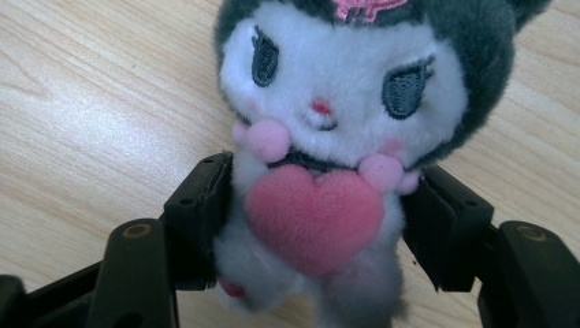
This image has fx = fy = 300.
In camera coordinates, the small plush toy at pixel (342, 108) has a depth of 6.7 centimeters.
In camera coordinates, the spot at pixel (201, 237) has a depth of 6.9 centimeters.
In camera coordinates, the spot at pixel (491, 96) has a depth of 6.1 centimeters.
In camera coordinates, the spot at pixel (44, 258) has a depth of 11.6 centimeters.
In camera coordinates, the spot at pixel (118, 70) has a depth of 10.4 centimeters.
